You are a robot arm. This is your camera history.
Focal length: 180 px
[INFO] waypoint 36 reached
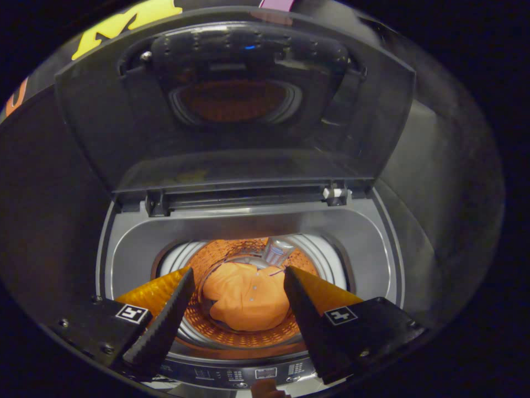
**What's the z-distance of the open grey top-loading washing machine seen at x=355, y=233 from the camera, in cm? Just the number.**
21.1

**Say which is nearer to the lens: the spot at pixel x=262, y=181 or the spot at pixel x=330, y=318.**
spot at pixel x=330, y=318

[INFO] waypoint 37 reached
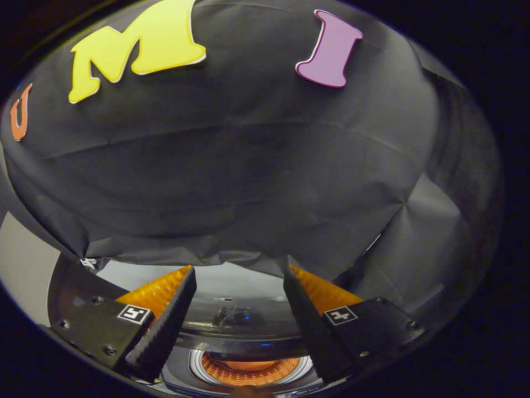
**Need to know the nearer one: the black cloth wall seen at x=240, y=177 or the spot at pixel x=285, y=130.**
spot at pixel x=285, y=130

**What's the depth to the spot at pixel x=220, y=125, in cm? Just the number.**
34.5

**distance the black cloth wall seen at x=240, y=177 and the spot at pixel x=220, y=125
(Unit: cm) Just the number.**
18.5

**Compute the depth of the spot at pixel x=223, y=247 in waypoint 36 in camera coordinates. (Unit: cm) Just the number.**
21.6

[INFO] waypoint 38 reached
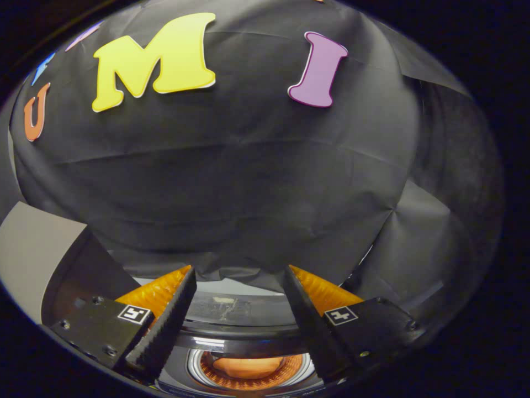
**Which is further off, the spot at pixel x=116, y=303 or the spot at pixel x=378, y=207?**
spot at pixel x=378, y=207

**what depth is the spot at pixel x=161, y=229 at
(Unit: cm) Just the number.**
64.5

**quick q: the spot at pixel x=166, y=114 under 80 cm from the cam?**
Yep

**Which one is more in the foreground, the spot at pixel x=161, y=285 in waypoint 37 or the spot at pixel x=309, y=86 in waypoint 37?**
spot at pixel x=161, y=285 in waypoint 37

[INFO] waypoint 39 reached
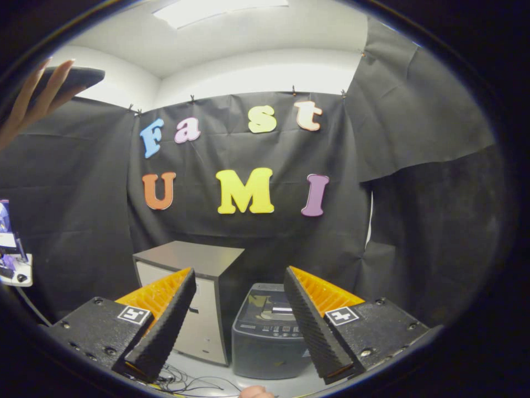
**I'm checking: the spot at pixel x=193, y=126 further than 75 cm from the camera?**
Yep

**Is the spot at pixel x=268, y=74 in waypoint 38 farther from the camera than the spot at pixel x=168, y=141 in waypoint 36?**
Yep

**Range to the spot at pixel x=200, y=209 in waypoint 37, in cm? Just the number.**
60.2

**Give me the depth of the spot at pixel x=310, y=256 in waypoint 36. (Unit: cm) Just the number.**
22.8

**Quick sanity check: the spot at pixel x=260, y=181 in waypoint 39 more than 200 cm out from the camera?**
Nope

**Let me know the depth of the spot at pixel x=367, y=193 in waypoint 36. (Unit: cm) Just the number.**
21.7

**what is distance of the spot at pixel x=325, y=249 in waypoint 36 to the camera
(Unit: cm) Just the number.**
23.4

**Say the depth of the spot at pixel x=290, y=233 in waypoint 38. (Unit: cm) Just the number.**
69.8

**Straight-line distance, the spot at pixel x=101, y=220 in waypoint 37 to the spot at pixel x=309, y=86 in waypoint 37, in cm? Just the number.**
97.6

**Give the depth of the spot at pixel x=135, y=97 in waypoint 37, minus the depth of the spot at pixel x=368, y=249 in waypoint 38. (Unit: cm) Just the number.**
-34.1

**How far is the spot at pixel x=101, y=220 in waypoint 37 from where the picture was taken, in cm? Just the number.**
55.3

